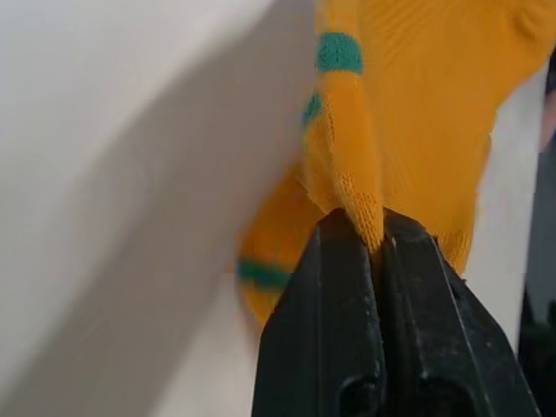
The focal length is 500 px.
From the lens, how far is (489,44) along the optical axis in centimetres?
18.0

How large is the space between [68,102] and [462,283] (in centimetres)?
13.2

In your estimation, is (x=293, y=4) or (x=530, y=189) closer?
(x=293, y=4)

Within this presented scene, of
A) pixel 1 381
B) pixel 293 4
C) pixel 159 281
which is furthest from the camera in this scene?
pixel 293 4

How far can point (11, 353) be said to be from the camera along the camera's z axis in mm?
125

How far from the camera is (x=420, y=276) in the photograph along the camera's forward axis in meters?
0.07

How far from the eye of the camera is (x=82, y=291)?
0.14 metres

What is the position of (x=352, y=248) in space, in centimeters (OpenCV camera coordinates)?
(1.1, 0.6, 7.5)

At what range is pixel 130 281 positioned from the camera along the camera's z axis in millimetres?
145

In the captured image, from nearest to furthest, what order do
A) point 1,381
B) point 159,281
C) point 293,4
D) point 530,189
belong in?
point 1,381 → point 159,281 → point 293,4 → point 530,189

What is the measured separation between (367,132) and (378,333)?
1.47 inches

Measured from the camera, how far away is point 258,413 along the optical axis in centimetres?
5.9

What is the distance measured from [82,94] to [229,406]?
10.5cm

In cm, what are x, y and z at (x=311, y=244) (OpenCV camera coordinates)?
(0.5, 0.5, 7.6)

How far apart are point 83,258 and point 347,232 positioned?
0.09 m

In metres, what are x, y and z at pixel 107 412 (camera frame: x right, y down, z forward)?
(-0.043, 0.051, 0.131)

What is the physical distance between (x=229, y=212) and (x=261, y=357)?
0.11m

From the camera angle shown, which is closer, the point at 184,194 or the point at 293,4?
the point at 184,194

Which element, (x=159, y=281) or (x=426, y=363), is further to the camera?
(x=159, y=281)

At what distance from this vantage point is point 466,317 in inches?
2.54

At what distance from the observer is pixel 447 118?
0.516ft

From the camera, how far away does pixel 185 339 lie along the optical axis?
0.482 ft
